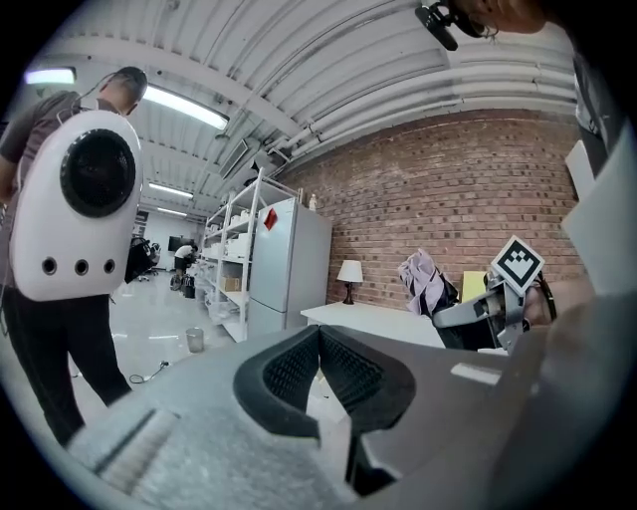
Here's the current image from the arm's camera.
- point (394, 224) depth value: 3.8ft
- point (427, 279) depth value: 0.7ft
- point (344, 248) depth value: 4.7ft
